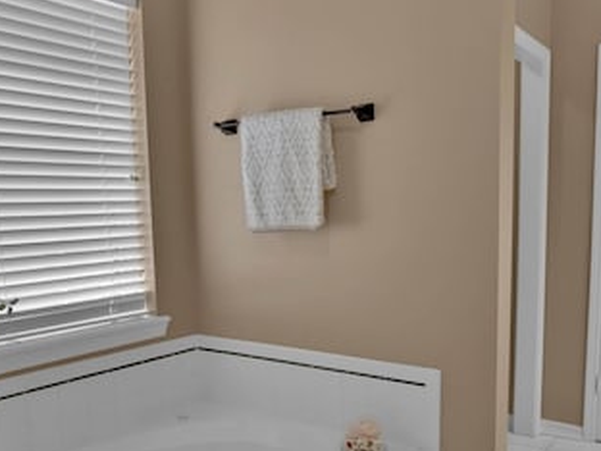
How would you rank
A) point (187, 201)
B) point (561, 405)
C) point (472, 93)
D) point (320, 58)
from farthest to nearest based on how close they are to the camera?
1. point (561, 405)
2. point (187, 201)
3. point (320, 58)
4. point (472, 93)

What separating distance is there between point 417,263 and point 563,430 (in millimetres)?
1908

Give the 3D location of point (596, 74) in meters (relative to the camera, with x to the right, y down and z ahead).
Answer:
(1.49, -0.76, 3.07)

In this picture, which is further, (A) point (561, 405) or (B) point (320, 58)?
(A) point (561, 405)

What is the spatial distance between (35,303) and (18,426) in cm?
40

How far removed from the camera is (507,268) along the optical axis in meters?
1.92

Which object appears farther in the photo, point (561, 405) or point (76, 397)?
point (561, 405)

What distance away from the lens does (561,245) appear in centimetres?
321

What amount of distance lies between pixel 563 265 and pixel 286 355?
5.62ft

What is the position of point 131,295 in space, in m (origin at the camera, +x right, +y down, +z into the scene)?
(-0.64, 0.28, 2.47)

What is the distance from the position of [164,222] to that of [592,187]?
2.11 m

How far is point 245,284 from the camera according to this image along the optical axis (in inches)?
98.6

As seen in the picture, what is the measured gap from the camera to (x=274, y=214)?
2.29m

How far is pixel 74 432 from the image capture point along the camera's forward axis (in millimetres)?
2233

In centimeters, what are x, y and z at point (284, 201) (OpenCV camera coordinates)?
(-5, -8, 226)

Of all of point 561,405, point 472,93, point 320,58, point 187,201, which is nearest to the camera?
point 472,93

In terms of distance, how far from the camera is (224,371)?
259cm

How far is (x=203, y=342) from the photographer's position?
265 cm

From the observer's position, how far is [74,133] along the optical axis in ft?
7.54

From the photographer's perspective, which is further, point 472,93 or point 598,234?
point 598,234

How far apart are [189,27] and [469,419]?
6.04ft

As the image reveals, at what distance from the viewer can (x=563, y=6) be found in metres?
3.15

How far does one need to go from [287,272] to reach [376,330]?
0.43 meters
